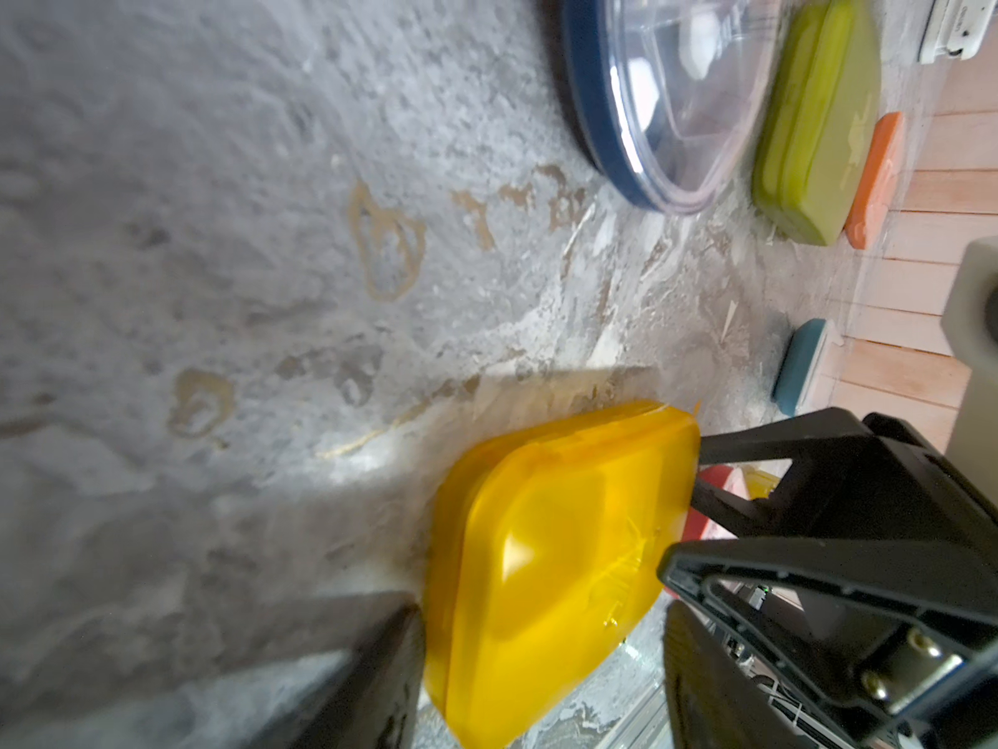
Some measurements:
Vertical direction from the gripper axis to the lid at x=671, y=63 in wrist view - Up.
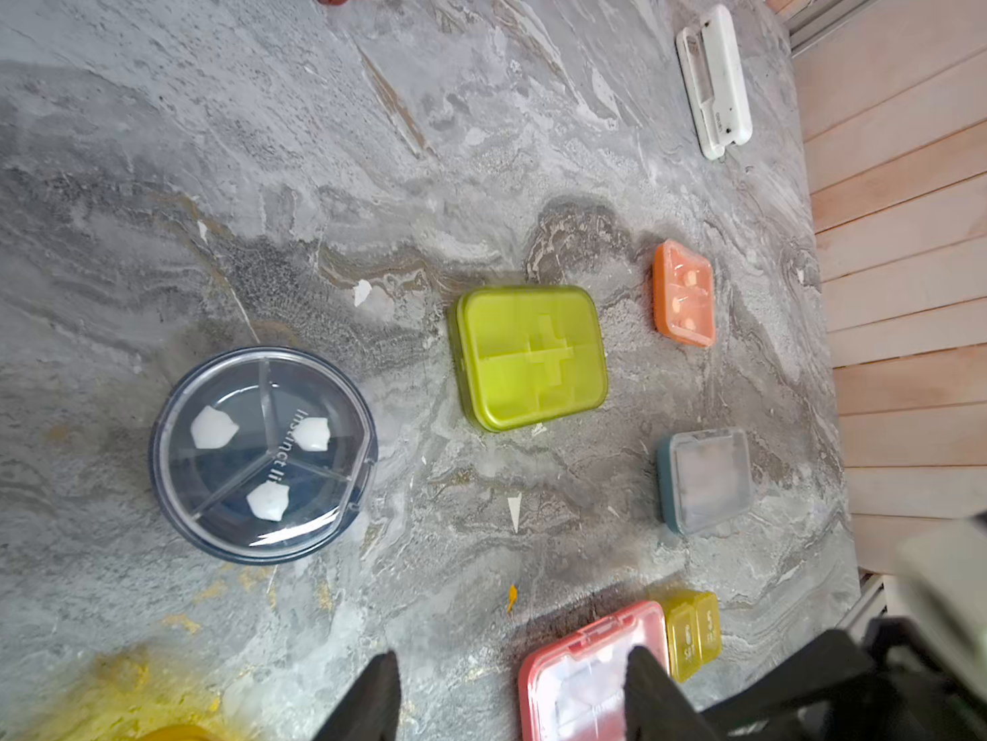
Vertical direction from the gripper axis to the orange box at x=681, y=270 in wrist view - Up.
